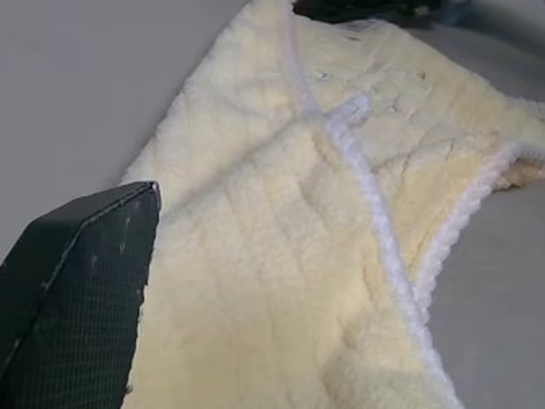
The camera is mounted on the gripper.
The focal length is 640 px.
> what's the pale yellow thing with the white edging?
a towel or cloth
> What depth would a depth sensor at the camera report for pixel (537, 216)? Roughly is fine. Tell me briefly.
Pixel (537, 216) appears at a camera distance of 0.29 meters.
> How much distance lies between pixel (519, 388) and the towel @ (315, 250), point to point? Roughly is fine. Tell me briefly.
Pixel (519, 388) and the towel @ (315, 250) are 0.08 meters apart.
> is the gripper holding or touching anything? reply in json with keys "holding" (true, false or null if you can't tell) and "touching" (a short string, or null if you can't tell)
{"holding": null, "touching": null}
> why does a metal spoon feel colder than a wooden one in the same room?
metal conducts heat away from your hand faster than wood does.
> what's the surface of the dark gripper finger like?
it has a fine grid-like texture on its side.
